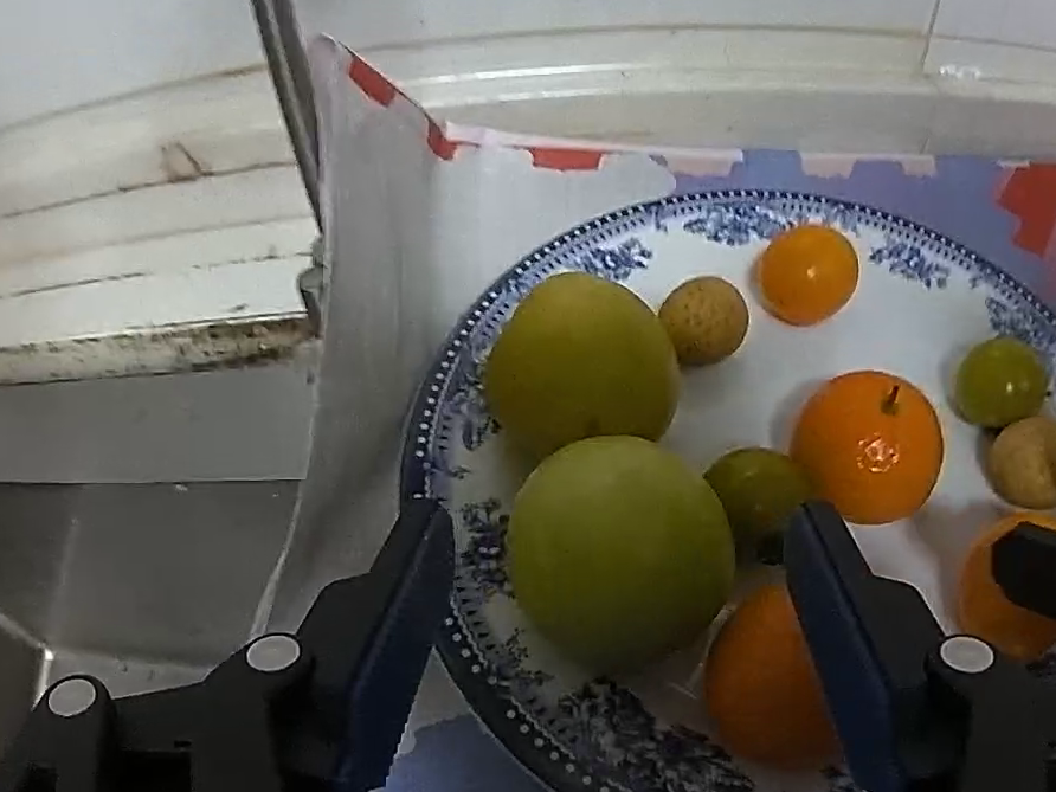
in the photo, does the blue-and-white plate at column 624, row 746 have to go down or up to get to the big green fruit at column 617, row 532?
up
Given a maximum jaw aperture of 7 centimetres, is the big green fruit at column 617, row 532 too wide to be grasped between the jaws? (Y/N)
N
